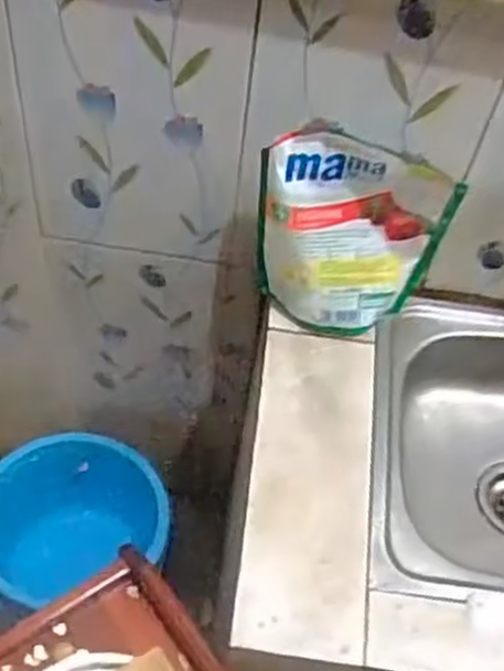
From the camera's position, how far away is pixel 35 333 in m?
1.206

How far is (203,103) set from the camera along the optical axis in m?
0.891

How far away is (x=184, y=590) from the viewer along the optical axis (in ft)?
4.250

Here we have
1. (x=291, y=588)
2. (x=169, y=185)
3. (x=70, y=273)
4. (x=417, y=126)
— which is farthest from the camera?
(x=70, y=273)

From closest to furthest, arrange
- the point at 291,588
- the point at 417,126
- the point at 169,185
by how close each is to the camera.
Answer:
the point at 291,588
the point at 417,126
the point at 169,185

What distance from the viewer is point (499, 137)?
88.0 cm

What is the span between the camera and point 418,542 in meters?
0.863

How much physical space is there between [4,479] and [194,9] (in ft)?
2.458

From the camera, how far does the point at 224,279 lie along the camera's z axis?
1086mm

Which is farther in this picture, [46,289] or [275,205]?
[46,289]

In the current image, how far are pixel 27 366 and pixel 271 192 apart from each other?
1.847ft

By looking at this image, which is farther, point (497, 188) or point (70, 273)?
point (70, 273)

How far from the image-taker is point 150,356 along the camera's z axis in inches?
47.92

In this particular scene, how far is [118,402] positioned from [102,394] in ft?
0.093

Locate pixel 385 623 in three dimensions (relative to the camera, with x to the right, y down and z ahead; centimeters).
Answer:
(13.4, 28.8, 79.9)

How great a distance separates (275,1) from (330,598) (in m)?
0.569

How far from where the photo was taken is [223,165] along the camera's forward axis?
0.944m

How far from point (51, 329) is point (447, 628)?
70.2 cm

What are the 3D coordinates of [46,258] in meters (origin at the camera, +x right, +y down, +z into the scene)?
(-0.274, -0.101, 1.100)

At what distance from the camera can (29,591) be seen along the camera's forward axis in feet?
4.046

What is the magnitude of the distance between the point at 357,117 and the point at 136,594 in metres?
0.552

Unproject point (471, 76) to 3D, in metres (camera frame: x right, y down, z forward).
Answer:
(0.207, -0.242, 0.832)
